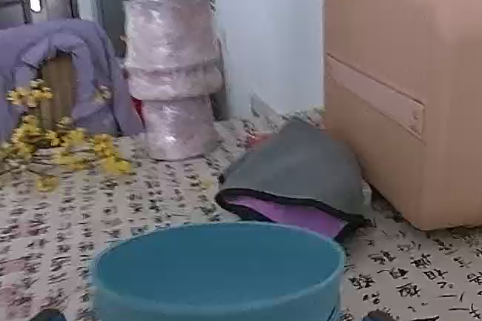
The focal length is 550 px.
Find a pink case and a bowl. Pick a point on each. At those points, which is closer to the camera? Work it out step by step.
Pink case: at (442, 77), depth ~ 43.6 cm
Bowl: at (203, 290), depth ~ 39.3 cm
Compare the depths: 39.3 < 43.6
Closer: bowl
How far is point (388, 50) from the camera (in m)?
0.513
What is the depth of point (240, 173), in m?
0.611
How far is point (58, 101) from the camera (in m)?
1.379
